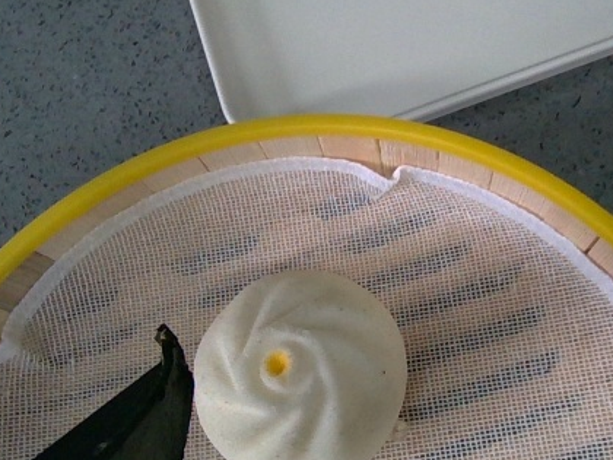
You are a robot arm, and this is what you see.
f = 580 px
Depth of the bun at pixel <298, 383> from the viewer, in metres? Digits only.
0.140

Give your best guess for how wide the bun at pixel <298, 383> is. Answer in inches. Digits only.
2.2

